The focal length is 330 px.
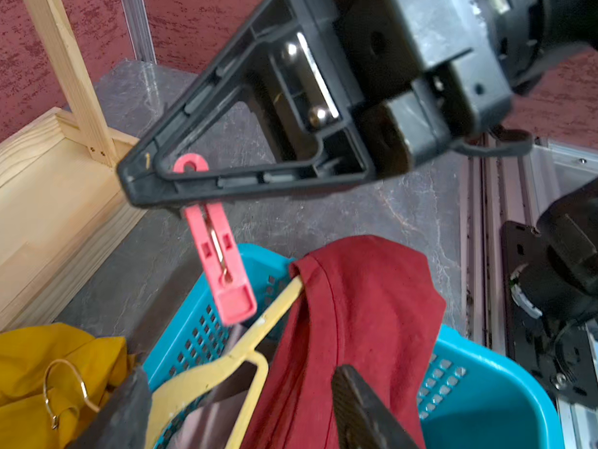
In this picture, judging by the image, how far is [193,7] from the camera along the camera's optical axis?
61.4cm

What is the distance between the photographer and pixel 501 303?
0.43 meters

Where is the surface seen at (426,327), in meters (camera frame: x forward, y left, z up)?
(0.262, -0.088, -0.067)

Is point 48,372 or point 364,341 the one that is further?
point 48,372

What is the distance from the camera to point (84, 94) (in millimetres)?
378

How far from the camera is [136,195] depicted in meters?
0.10

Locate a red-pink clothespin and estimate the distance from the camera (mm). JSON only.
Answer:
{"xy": [222, 261], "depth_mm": 109}

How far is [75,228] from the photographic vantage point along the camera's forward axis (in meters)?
0.40

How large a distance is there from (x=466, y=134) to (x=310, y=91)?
45mm

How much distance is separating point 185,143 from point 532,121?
2.202ft

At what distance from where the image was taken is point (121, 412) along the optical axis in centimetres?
7.3

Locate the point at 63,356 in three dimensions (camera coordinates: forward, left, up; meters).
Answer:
(0.294, 0.229, -0.120)

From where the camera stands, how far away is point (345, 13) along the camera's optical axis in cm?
10.4

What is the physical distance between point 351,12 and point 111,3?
2.391 feet

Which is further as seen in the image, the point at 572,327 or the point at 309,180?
the point at 572,327

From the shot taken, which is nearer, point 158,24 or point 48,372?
point 48,372

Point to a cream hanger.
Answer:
[232,361]

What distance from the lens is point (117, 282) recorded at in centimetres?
37.4

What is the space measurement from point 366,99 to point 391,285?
0.611ft
